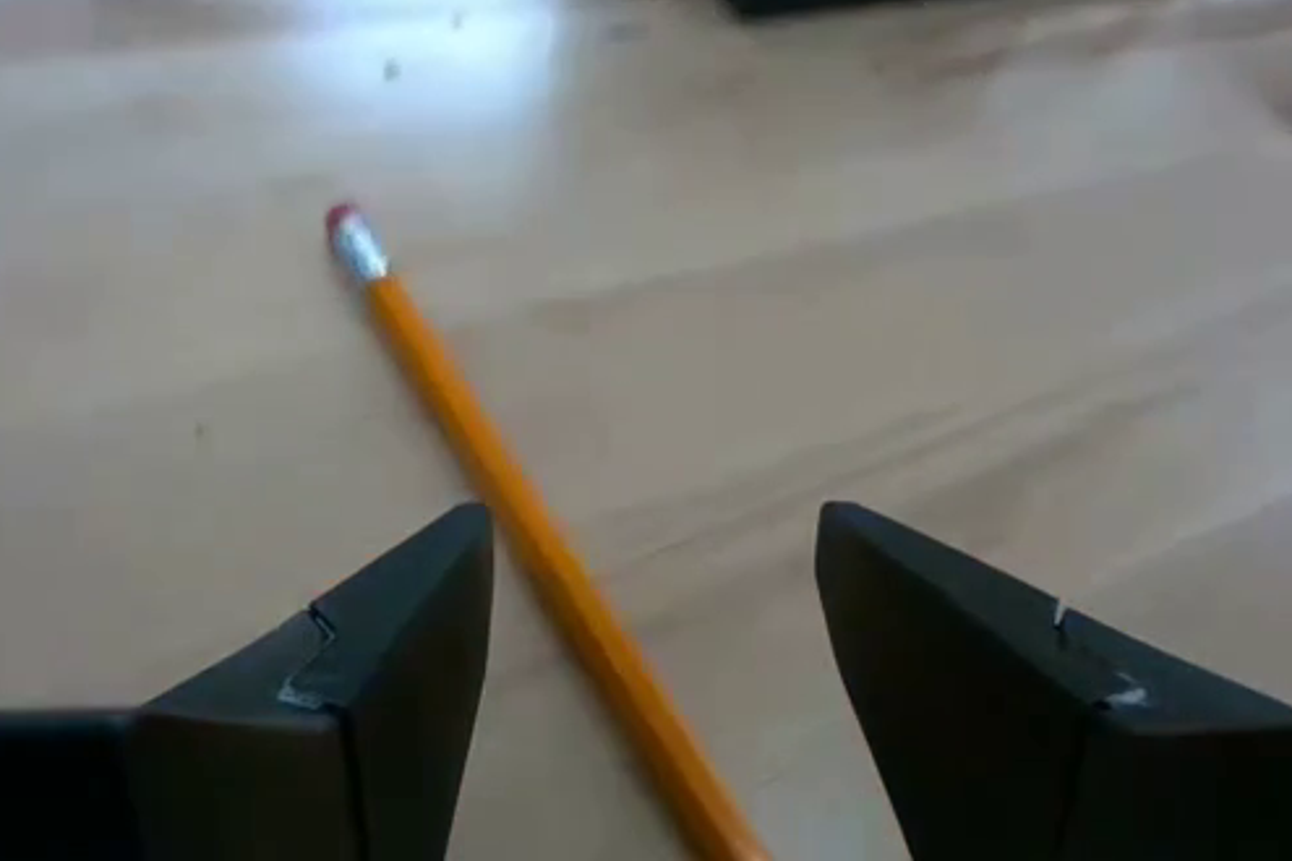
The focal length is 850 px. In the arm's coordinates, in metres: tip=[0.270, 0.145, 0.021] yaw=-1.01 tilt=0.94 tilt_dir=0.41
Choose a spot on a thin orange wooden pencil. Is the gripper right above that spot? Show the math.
Thin orange wooden pencil: at (510, 523)
Where the gripper would land: (613, 629)
Offset right in the image: about -0.018 m
Offset up in the image: about 0.018 m
Image right, in the arm's axes = (cos(yaw), sin(yaw)) = (cos(-1.01), sin(-1.01)) = (0.532, -0.847)
Image up, in the arm's axes = (-sin(yaw), cos(yaw)) = (0.847, 0.532)
Move = offset right * image right + offset up * image up = -0.018 * (0.532, -0.847) + 0.018 * (0.847, 0.532) = (0.006, 0.025) m
New position = tip + move = (0.270, 0.145) + (0.006, 0.025) = (0.276, 0.170) m
Length of the move = sqrt(0.006^2 + 0.025^2) = 0.026 m
Lined up (within 0.02 m)? 0.026 >= 0.02, so no
